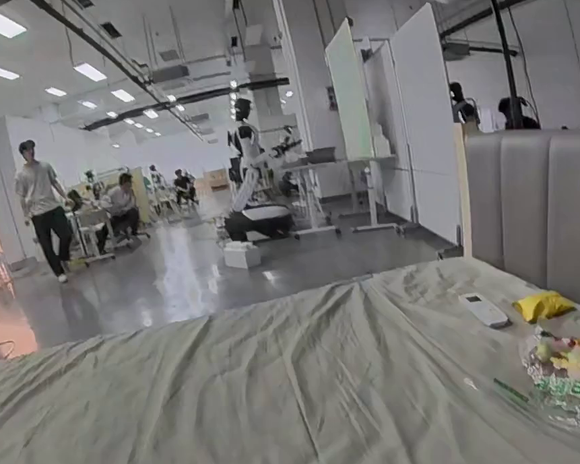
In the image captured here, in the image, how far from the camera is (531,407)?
0.410 metres

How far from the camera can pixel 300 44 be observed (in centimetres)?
555.3

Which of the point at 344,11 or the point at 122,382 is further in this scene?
the point at 344,11

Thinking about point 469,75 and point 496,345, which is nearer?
point 496,345

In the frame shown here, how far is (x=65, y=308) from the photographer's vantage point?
321.9 centimetres

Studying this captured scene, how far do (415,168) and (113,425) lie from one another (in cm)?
324.9

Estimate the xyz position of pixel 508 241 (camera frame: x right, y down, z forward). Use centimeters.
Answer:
(54.0, -0.1, 85.9)

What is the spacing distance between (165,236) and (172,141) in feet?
8.079

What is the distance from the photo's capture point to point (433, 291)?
33.92 inches

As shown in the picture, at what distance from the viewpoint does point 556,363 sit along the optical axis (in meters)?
0.431

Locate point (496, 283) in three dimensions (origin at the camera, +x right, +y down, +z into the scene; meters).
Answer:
(0.493, 0.099, 0.829)

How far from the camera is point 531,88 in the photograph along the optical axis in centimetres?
690.2

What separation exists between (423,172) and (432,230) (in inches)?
19.75

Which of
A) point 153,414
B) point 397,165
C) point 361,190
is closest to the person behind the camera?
point 153,414

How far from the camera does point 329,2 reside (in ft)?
18.326

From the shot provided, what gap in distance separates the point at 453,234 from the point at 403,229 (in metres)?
0.836

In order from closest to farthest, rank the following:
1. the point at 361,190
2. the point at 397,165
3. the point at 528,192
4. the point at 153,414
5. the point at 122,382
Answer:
1. the point at 153,414
2. the point at 122,382
3. the point at 528,192
4. the point at 397,165
5. the point at 361,190

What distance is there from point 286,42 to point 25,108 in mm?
5141

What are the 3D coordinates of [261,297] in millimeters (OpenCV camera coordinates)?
(-186, 429, 2495)

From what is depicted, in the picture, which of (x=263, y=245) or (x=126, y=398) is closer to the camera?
(x=126, y=398)

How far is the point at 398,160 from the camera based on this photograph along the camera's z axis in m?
3.701

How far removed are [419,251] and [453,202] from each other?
0.489 m

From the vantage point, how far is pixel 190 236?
17.411 feet
